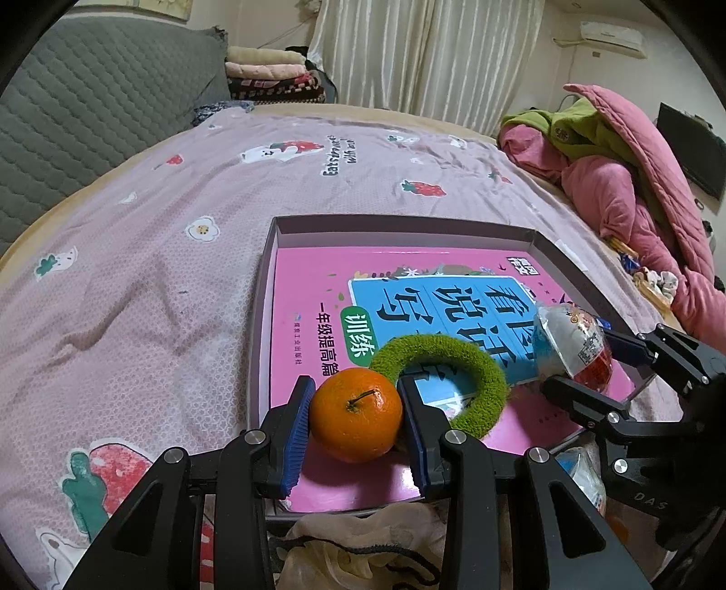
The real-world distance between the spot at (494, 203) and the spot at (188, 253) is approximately 45 centimeters.
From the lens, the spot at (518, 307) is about 22 centimeters away.
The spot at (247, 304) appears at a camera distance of 19 centimeters.
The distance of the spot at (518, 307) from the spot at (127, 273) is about 34 centimeters.
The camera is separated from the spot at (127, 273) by 18 centimeters.
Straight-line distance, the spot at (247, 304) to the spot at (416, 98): 279 centimeters.
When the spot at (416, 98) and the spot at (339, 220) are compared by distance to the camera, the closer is the spot at (339, 220).
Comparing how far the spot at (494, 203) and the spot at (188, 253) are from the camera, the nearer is the spot at (188, 253).
